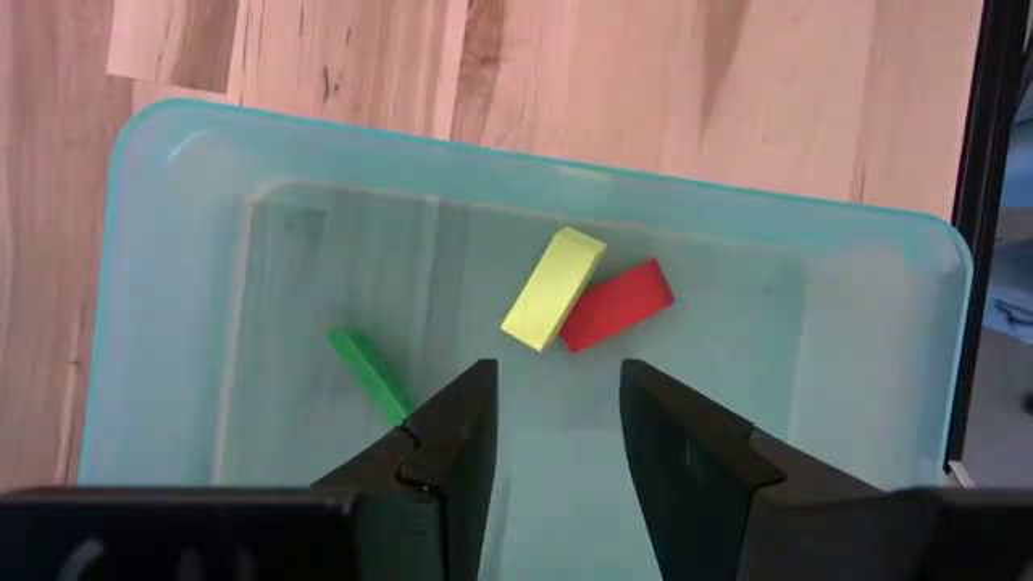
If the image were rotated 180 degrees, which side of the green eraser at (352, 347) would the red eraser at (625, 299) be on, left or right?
left
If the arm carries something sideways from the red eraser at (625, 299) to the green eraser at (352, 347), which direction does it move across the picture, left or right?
left
